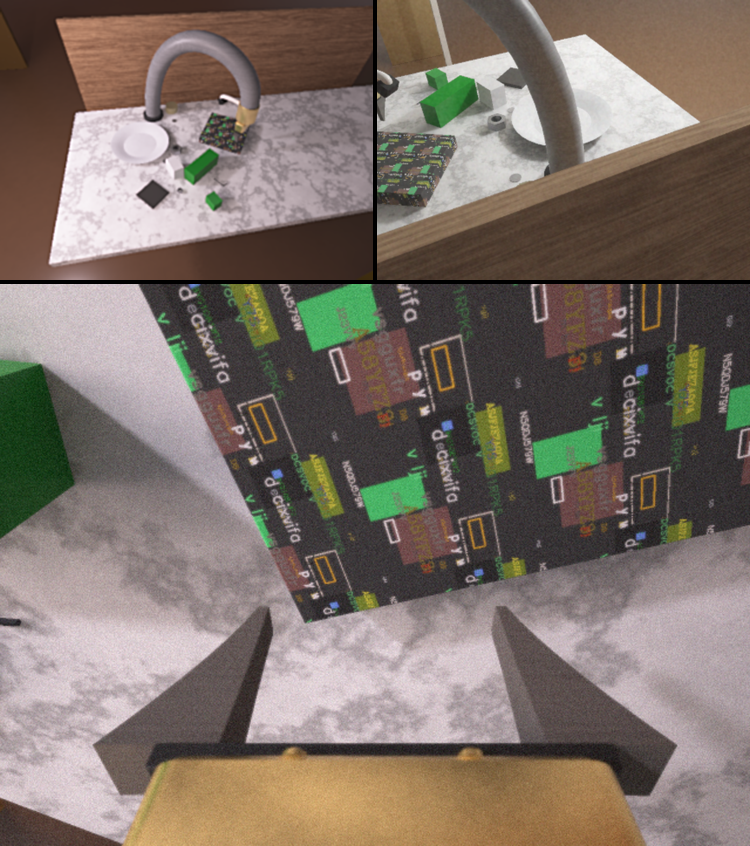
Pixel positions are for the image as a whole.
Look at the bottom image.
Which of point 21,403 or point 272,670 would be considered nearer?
point 21,403

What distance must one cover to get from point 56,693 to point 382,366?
10.03 inches

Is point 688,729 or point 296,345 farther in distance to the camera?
point 688,729

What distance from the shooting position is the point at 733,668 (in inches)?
9.45

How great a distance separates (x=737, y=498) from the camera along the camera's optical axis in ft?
0.503

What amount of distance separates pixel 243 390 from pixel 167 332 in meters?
0.024

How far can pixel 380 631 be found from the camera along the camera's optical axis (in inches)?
9.11

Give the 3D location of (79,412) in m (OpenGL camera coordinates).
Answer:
(-0.111, 0.057, -0.176)

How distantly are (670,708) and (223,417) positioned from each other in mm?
268

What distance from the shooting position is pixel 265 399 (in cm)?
13.9

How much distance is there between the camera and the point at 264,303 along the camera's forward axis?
0.126 m

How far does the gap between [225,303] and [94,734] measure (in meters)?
0.263

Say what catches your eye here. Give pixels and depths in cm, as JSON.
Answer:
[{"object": "box", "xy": [467, 424], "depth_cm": 14.2}]

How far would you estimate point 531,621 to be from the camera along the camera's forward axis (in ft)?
0.741

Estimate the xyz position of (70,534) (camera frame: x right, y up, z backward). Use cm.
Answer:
(-13.3, 1.3, -20.5)

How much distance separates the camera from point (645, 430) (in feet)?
0.466

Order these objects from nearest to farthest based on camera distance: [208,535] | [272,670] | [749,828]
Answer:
[208,535] → [272,670] → [749,828]

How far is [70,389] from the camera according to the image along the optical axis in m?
0.171
